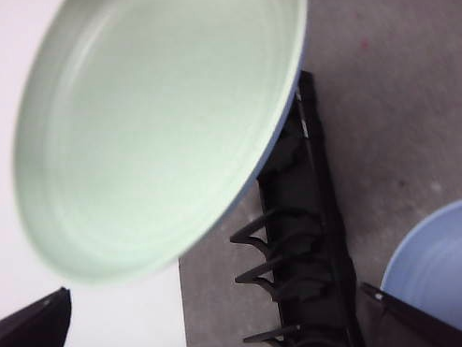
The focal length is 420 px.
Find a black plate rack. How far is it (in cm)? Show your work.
Pixel: (306, 273)
Edges: (235, 279), (347, 254)
Span in pixels = sqrt((347 - 235)^2 + (279 - 254)^2) = 115 px
Physical span: about 12.5 cm
Depth = focal length * physical span / span in pixels = 420 * 12.5 / 115 = 45.7 cm
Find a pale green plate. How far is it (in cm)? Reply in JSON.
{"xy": [161, 87], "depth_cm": 27.3}
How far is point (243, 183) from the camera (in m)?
0.201
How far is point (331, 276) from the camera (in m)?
0.416
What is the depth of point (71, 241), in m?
0.273
